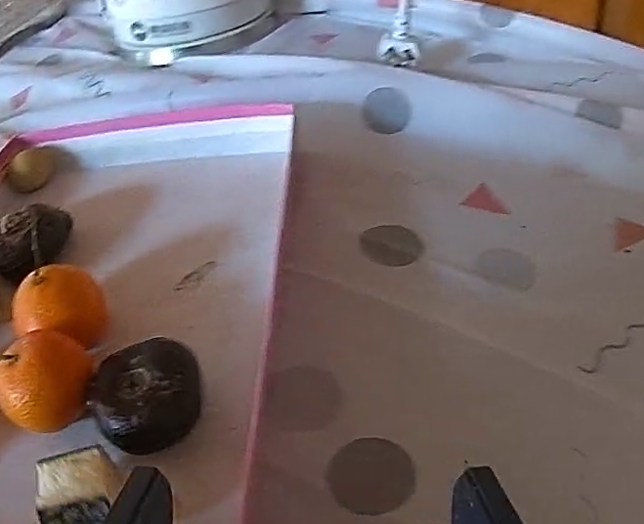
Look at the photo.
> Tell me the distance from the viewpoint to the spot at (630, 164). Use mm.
around 329 mm
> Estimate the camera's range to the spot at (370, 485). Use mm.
around 197 mm
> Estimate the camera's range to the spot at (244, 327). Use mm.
around 249 mm
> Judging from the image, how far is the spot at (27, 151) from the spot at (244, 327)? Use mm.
around 203 mm
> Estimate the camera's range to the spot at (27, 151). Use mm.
around 341 mm
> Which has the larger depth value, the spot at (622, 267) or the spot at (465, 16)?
the spot at (465, 16)
